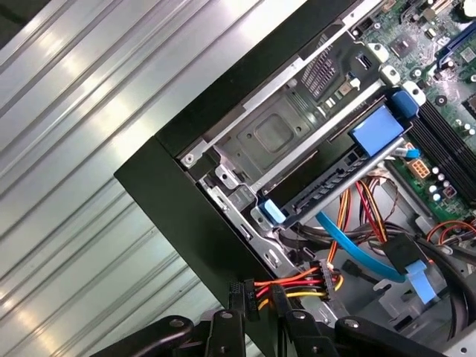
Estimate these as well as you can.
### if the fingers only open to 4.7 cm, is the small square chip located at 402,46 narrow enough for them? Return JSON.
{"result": true}

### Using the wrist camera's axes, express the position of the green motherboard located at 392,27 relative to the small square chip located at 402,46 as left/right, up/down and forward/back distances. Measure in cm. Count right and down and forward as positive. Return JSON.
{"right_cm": -1, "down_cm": -2, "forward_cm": 0}

